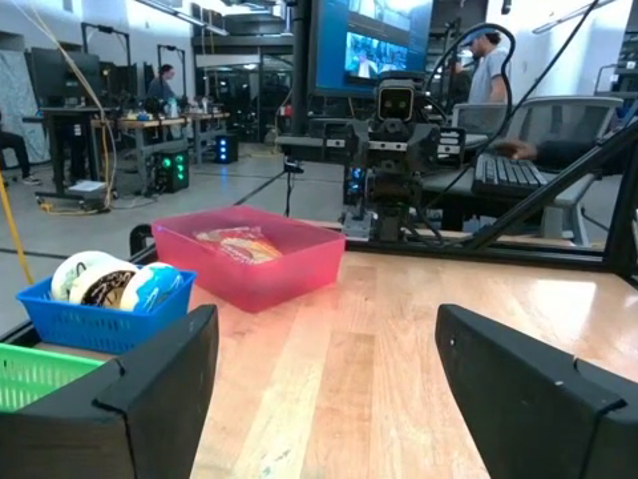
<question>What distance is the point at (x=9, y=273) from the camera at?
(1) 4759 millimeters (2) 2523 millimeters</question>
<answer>2</answer>
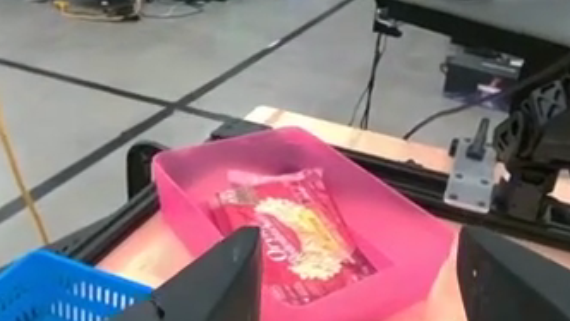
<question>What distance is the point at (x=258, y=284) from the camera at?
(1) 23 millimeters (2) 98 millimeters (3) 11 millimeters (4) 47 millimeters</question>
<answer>2</answer>
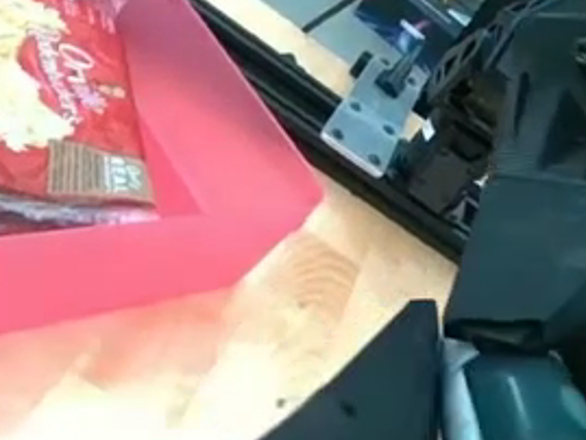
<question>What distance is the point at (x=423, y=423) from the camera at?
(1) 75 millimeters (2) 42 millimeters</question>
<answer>1</answer>
